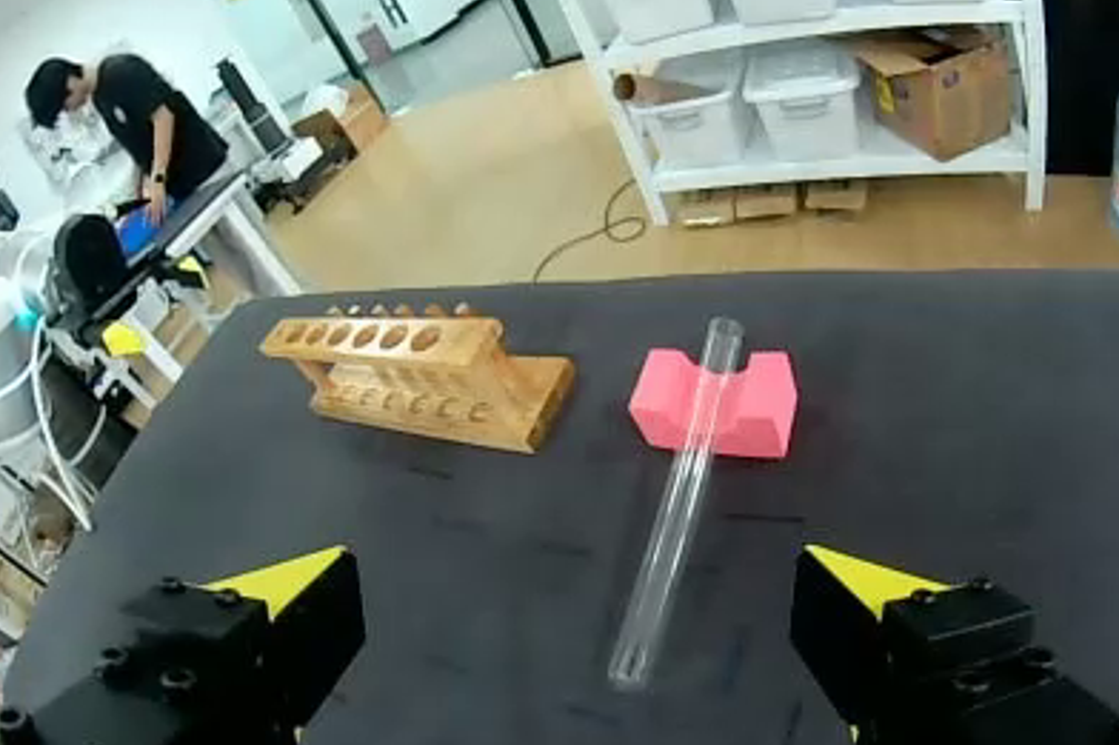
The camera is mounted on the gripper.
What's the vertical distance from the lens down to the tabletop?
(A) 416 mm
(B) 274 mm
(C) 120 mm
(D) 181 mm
B
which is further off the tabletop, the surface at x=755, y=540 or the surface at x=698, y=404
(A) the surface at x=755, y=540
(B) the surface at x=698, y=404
B
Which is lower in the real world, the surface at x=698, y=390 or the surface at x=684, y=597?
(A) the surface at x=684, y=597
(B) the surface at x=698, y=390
A
